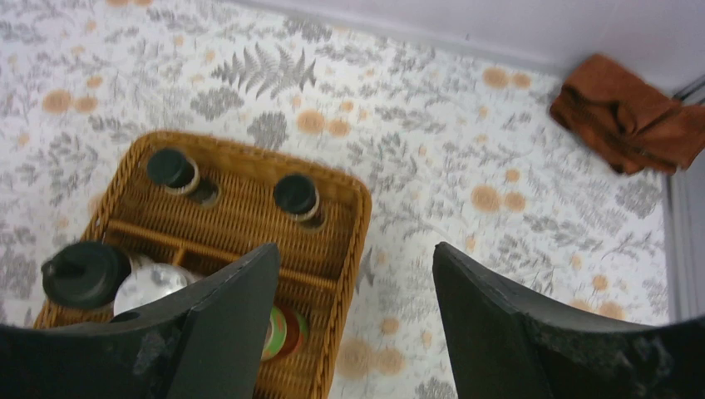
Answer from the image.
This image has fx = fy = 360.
i need the depth for the spot at pixel (59, 176)
No need to be exact. Say it as you would aloud. -> Eighteen inches
What's the depth to the spot at pixel (554, 243)? No need to be exact. Say it as you would aloud. -> Eighteen inches
How far off is the spot at pixel (558, 258) from whoever took this picture? No need to be exact. Say it as you would aloud. -> Eighteen inches
What's the range from the camera to the spot at pixel (552, 221)? No need to be exact. Say it as you would aloud. -> Nineteen inches
Between the spot at pixel (552, 221) and the spot at pixel (97, 291), what's the distance? No need to be exact. Say it as you would aloud. -> Twenty inches
depth from camera for the spot at pixel (97, 291)
No need to be exact. Say it as you would aloud. -> Twelve inches
Along the viewing direction, how far away is the spot at pixel (450, 218)? No need to be exact. Say it as you would aloud. -> Nineteen inches
Measure how far the spot at pixel (554, 243) and the spot at pixel (450, 218) are from each other. No need to be exact. Say it as you would aloud. -> Five inches
